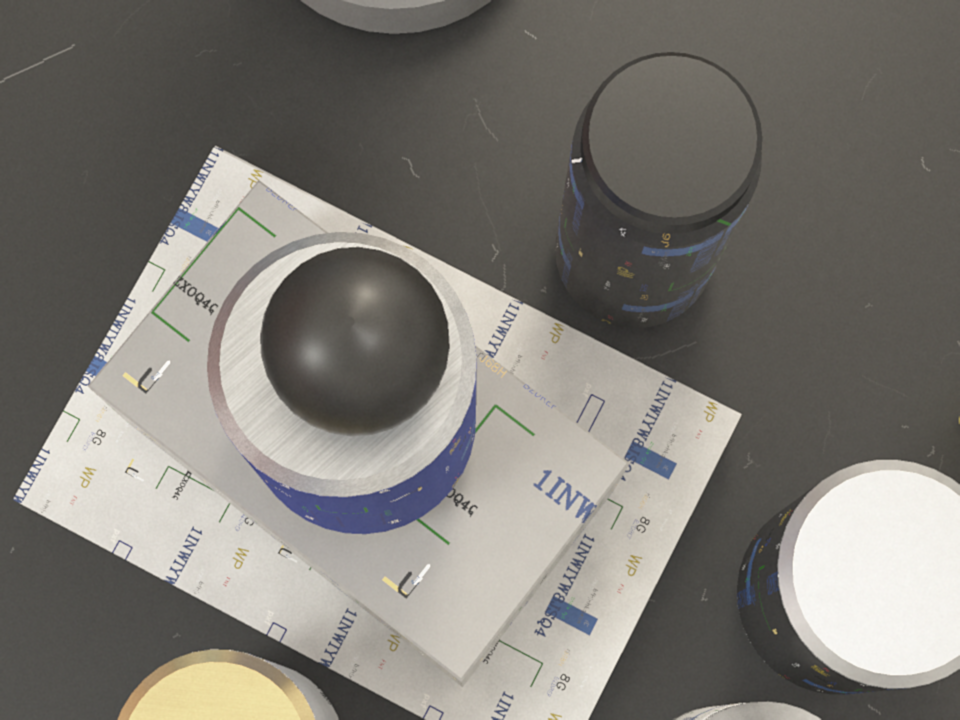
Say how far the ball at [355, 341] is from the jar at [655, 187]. Around 160 mm.
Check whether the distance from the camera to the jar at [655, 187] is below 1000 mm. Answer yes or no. Yes.
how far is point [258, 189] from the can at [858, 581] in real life Around 236 mm.
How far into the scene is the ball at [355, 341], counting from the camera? Around 485 mm.
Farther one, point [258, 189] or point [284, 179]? Point [284, 179].
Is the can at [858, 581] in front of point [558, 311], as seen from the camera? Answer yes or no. Yes.
